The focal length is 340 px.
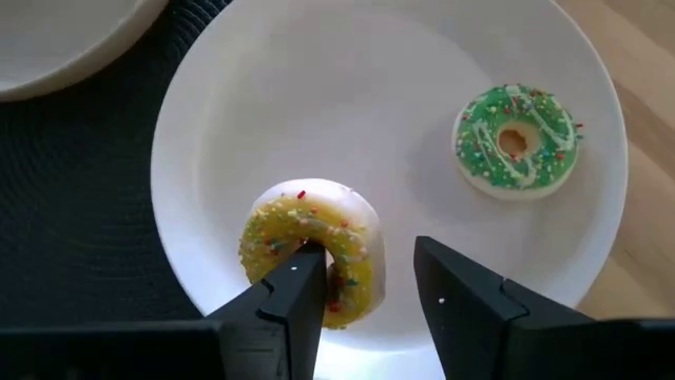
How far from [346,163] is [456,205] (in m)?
0.054

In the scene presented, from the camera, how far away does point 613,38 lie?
0.546ft

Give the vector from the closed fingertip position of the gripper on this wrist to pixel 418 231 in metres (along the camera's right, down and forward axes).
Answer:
(0.023, -0.001, 0.042)

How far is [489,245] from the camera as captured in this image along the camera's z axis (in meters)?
0.143

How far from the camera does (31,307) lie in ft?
0.569

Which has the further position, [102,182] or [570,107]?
[102,182]

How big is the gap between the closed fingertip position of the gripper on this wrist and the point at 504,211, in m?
0.069

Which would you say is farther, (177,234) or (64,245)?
(64,245)

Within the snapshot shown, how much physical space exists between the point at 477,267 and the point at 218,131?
14.0 centimetres

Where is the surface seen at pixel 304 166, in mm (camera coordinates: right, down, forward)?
(-18, -12, 166)

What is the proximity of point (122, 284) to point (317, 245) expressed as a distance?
0.425 feet

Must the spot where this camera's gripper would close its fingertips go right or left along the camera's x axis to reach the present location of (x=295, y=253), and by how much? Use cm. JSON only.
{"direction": "left", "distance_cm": 2.3}

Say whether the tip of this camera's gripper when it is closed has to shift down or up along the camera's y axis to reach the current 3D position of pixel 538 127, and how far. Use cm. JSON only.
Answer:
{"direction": "up", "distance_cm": 4.5}

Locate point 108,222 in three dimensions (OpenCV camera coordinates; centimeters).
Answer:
(-12.3, 1.6, 17.8)

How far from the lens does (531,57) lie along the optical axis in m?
0.150

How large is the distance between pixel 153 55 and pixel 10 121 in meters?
0.094

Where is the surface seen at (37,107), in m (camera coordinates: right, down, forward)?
(-0.180, -0.050, 0.199)

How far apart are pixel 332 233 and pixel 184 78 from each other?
124 millimetres

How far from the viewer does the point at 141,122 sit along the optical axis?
0.617 ft

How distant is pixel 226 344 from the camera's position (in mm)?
36

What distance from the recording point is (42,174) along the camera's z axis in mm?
189

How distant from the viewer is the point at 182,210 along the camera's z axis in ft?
0.516

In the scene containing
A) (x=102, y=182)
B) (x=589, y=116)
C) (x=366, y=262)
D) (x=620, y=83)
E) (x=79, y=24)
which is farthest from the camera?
(x=79, y=24)

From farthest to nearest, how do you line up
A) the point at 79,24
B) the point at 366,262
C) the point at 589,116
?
the point at 79,24
the point at 589,116
the point at 366,262

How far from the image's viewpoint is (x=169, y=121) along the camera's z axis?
16.2 cm

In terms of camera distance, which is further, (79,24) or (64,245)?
(79,24)

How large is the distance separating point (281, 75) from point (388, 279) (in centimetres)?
11.5
